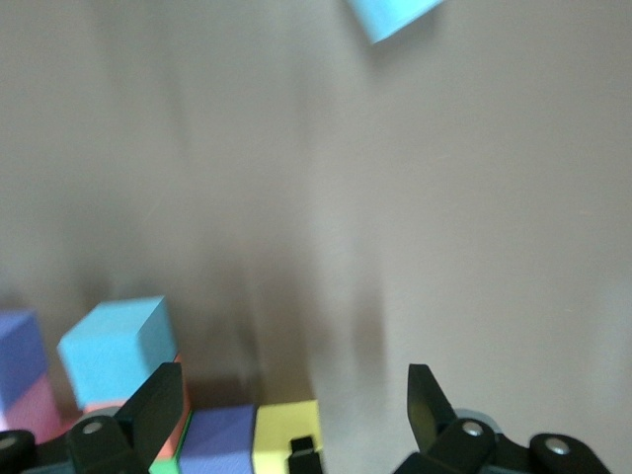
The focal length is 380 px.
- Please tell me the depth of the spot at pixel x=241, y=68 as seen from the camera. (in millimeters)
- The distance from the camera to the spot at pixel x=241, y=68 is 296 millimeters.
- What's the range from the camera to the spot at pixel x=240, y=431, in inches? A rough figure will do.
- The spot at pixel x=240, y=431 lies at roughly 14 inches from the camera.
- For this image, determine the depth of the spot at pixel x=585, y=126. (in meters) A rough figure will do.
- Looking through the camera, the spot at pixel x=585, y=126 is about 0.33 meters away.
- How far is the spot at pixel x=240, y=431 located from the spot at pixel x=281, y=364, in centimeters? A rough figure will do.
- A straight line from the spot at pixel x=240, y=431 to the spot at pixel x=281, y=364 would be 7 centimeters long.
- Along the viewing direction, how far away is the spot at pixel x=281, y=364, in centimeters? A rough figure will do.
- From the viewpoint of this photo, the spot at pixel x=281, y=364 is 37 centimeters away.
